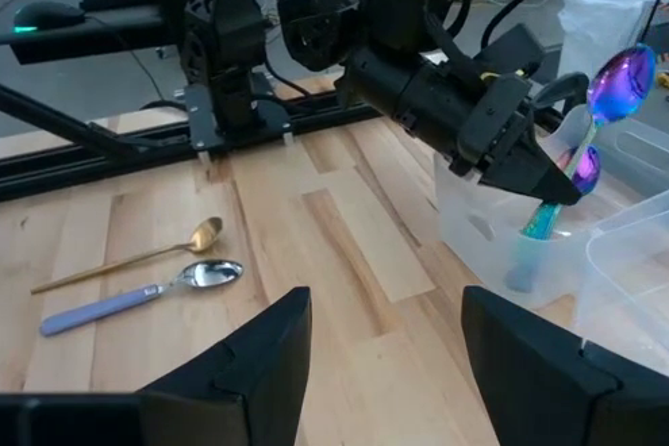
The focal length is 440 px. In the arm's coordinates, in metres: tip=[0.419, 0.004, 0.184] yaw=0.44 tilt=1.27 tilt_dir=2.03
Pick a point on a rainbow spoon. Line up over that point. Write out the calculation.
Rainbow spoon: pixel (621, 85)
Spot straight below the gripper: below the picture
Gap right in the picture ≈ 0.183 m
Gap up in the picture ≈ 0.239 m
Picture right, in the arm's axes = (cos(yaw), sin(yaw)) = (cos(0.44), sin(0.44)) = (0.905, 0.426)
Picture up, in the arm's axes = (-sin(yaw), cos(yaw)) = (-0.426, 0.905)
Move = gap right · picture right + gap up · picture up = 0.183 · (0.905, 0.426) + 0.239 · (-0.426, 0.905) = (0.064, 0.294) m
Target = tip + move = (0.419, 0.004) + (0.064, 0.294) = (0.483, 0.298) m
Length of the move = √(0.064² + 0.294²) = 0.301 m
Already lined up (within 0.02 m)? 0.301 ≥ 0.02, so no
